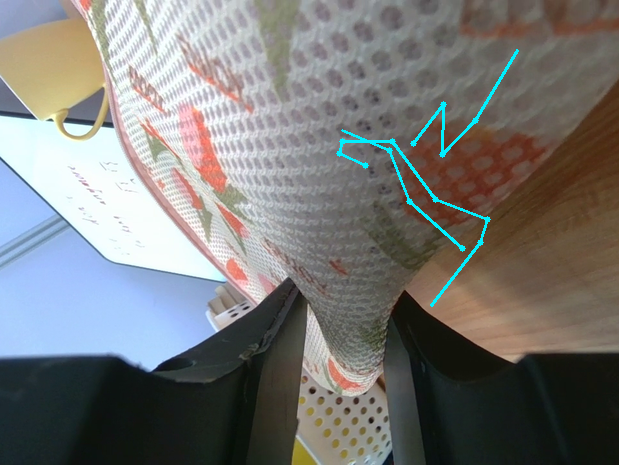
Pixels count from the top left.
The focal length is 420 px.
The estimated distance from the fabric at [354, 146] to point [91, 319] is 105.5 cm.
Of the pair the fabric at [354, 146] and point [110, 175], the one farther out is point [110, 175].
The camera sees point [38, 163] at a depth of 65.4 cm.
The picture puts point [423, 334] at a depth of 8.5 cm.
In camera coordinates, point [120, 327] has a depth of 97.9 cm.
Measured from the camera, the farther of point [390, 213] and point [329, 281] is point [329, 281].
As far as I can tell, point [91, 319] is 97.1 cm from the camera.
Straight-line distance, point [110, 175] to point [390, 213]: 64.4 cm.
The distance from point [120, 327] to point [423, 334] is 102.0 cm.
